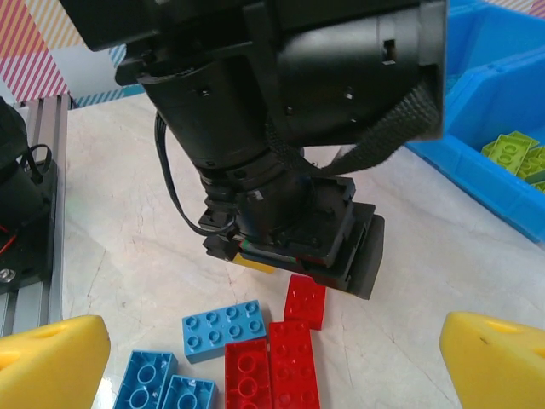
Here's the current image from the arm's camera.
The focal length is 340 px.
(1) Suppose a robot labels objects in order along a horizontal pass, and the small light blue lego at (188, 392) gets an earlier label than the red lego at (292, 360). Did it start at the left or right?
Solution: left
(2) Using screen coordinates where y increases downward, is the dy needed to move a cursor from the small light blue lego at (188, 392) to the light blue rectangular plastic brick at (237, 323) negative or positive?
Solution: negative
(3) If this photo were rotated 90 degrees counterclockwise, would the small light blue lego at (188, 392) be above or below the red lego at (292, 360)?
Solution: below
